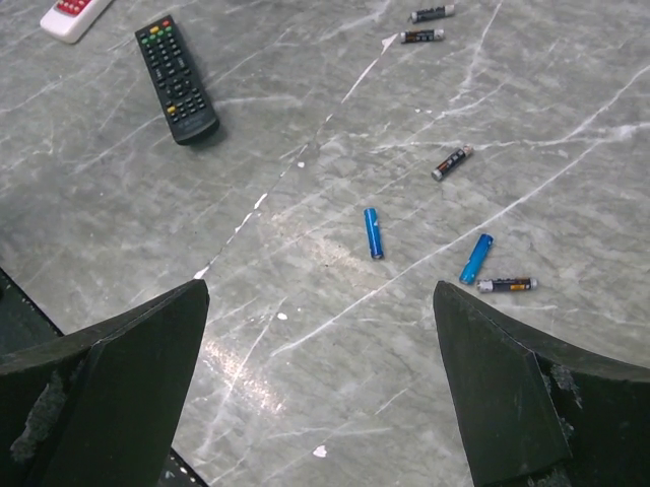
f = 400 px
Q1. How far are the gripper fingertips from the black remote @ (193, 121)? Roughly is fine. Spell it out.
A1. three hundred millimetres

